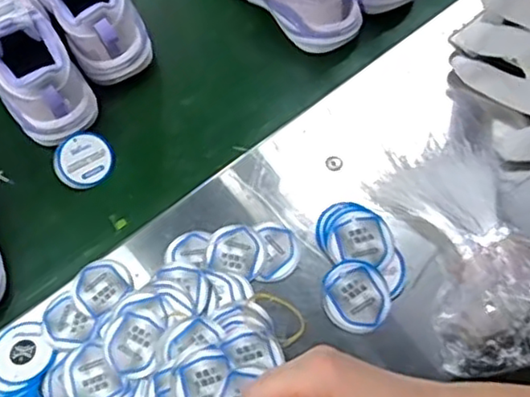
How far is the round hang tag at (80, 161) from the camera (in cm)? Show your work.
Endpoints: (53, 161), (114, 161)
Real size ~ 5.6 cm
Size in pixels = 114 - 53 = 61 px
Focal length ~ 640 px
Depth = focal length * real size / size in pixels = 640 * 5.6 / 61 = 58.8 cm
